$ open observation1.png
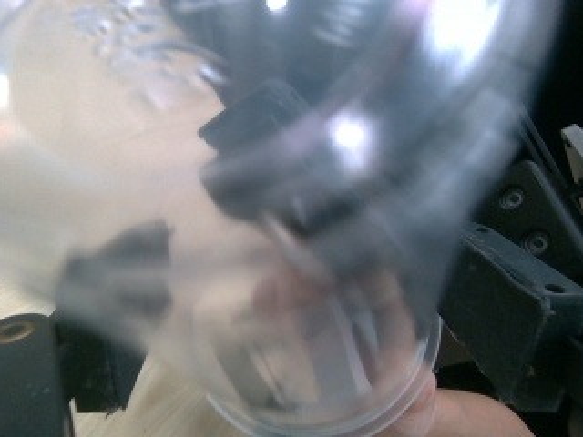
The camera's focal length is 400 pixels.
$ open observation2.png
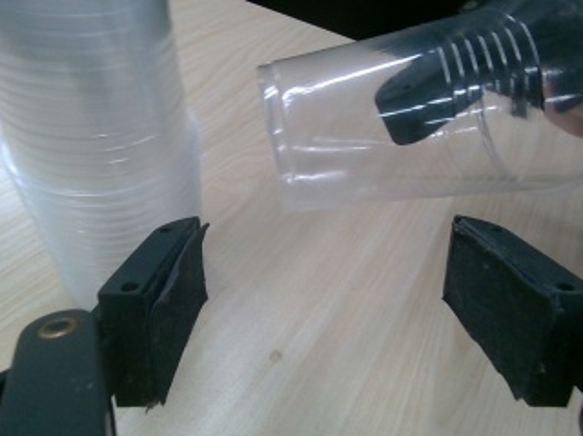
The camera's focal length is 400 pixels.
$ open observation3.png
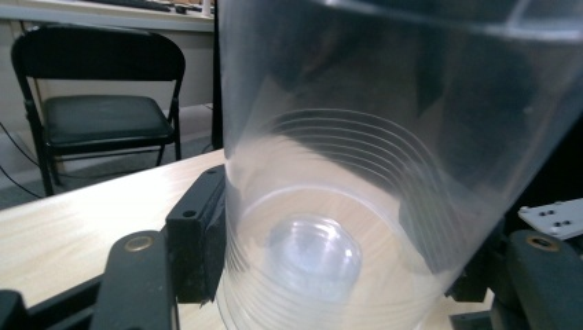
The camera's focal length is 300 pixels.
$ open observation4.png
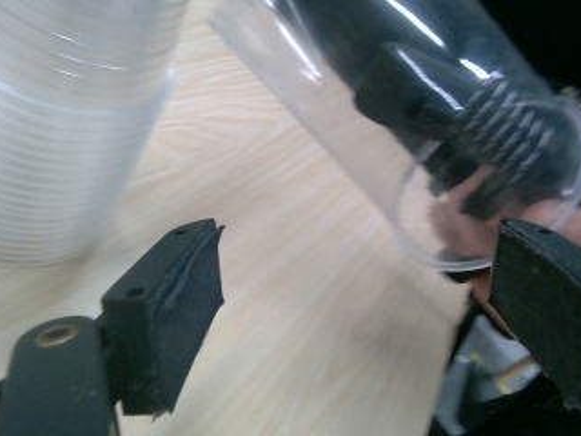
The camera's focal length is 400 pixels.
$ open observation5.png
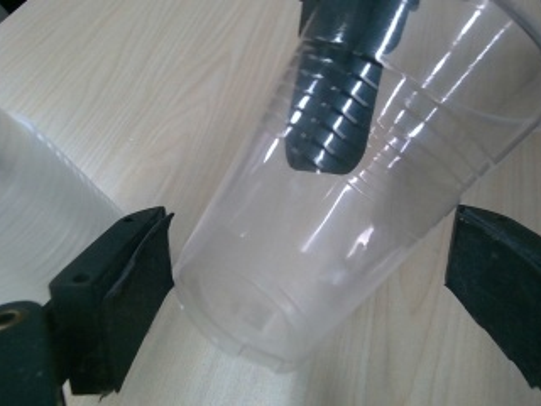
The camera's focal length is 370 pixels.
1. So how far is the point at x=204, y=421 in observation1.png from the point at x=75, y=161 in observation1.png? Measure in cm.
16.9 centimetres
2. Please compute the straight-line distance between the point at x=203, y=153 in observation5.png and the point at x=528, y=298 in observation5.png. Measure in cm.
21.1 centimetres
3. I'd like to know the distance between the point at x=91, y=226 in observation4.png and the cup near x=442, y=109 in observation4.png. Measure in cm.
15.3 centimetres
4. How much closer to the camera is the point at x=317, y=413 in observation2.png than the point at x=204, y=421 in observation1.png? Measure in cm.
5.6 centimetres
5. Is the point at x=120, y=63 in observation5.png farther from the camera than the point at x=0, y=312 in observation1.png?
yes
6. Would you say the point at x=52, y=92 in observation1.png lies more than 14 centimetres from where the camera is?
yes
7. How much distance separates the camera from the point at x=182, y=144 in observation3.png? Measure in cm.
166.4 centimetres
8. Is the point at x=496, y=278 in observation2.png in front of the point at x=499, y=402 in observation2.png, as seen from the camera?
yes
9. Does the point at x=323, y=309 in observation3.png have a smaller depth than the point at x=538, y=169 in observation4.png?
yes
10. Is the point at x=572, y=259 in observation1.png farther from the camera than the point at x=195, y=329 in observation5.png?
no
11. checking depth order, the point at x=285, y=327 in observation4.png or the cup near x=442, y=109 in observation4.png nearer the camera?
the cup near x=442, y=109 in observation4.png
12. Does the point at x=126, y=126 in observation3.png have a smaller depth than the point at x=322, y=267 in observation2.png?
no
